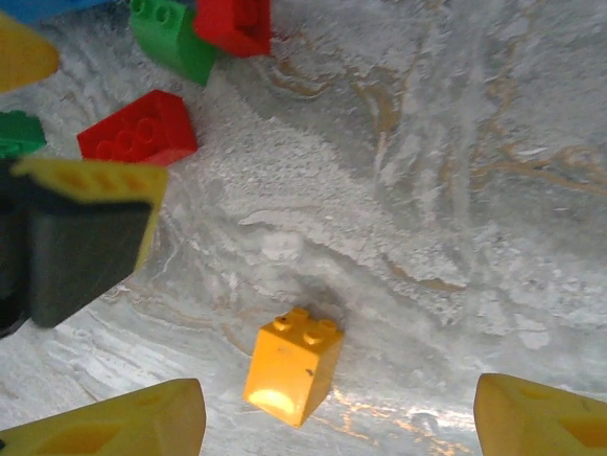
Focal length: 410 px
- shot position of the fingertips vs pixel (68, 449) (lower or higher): Higher.
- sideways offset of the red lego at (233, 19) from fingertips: Left by 4.5cm.
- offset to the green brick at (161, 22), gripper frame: Left by 8.3cm, then up by 8.4cm, then forward by 14.8cm.
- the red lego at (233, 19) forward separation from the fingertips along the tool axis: 13.1cm.
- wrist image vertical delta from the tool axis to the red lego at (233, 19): Up by 8.4cm.
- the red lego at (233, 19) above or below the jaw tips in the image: Above.
